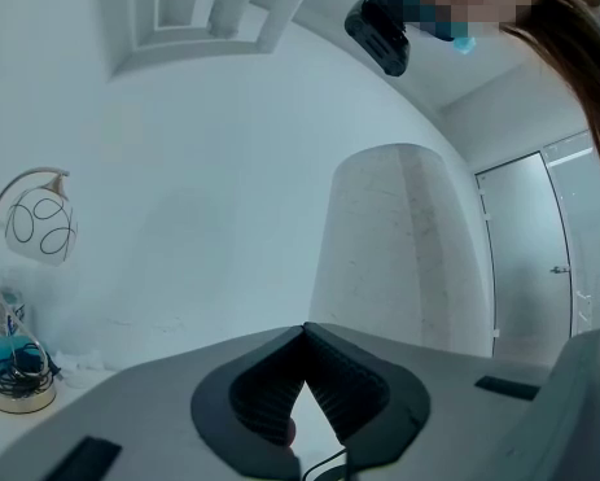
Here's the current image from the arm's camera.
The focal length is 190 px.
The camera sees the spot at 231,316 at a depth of 50.6 cm.
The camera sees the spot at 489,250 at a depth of 173.0 cm.
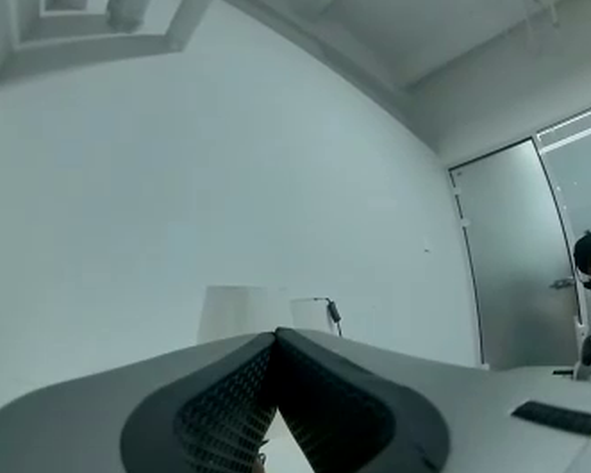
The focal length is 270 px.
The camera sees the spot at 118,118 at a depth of 68.9 cm.
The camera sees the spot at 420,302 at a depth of 161.5 cm.
